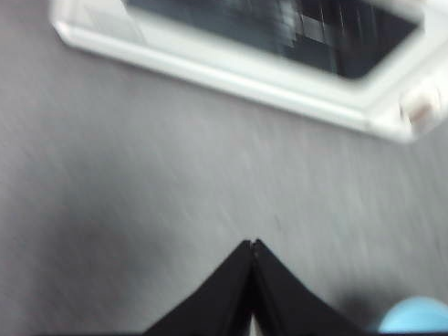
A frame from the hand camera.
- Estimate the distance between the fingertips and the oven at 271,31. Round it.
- I'd put it at 25cm.
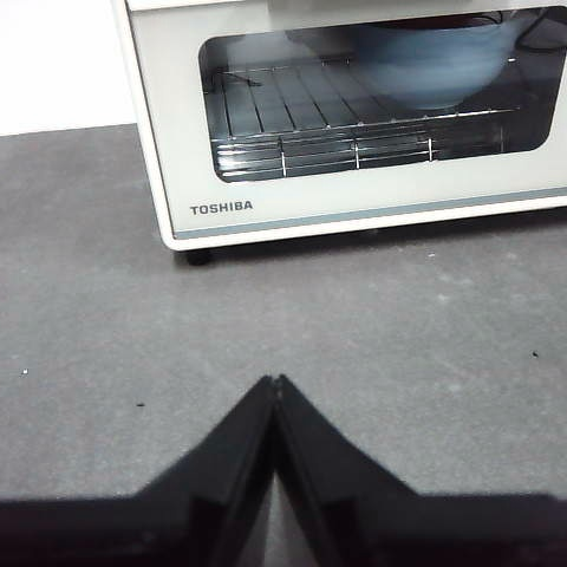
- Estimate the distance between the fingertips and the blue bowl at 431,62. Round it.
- I'd put it at 27cm.
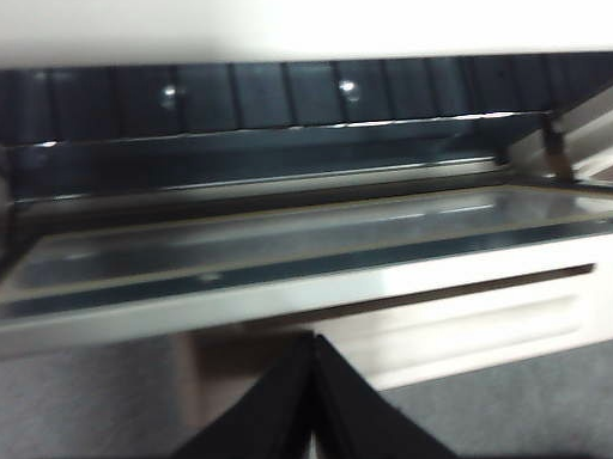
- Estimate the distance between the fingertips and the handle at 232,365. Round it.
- I'd put it at 5cm.
